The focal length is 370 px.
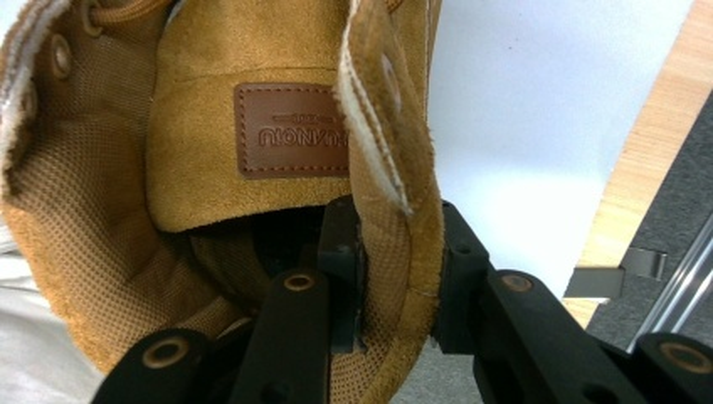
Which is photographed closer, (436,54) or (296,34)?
(296,34)

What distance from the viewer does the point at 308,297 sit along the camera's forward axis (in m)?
0.07

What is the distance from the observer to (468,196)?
0.21 meters

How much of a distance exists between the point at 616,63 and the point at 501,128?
0.06 metres

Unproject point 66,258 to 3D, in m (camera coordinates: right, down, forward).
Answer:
(-0.067, 0.013, 0.083)

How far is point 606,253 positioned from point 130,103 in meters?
0.25

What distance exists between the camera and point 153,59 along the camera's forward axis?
0.14 m

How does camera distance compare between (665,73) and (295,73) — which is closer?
(295,73)

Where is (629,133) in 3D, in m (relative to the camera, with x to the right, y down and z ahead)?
(0.145, -0.037, 0.192)

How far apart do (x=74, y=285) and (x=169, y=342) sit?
4.3 cm

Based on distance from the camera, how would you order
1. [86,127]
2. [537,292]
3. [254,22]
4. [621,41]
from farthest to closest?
[621,41] > [254,22] > [86,127] > [537,292]

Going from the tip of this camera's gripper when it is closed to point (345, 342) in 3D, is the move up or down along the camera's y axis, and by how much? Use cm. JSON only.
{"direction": "down", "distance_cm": 2.3}

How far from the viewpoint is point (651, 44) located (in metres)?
0.18

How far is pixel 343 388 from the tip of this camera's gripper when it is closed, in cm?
4.6

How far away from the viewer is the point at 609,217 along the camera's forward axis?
20.5 centimetres

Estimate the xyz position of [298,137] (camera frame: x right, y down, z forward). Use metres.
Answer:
(-0.017, -0.019, 0.108)

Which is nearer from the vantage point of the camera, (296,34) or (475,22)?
(296,34)

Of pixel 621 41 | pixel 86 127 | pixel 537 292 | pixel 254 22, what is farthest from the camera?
pixel 621 41

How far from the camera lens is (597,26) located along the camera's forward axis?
7.05 inches

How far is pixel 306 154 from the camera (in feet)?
0.35

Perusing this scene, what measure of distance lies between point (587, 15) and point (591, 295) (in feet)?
0.51

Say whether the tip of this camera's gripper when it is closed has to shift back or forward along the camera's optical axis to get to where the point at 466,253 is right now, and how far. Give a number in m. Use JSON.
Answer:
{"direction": "back", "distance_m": 0.033}

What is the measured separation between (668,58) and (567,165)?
0.221 ft

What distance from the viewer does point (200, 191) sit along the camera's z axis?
0.13 m

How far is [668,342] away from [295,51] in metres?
0.11

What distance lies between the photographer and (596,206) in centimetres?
20.4

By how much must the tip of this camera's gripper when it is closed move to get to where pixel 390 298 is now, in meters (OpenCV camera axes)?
(-0.001, 0.013, -0.031)
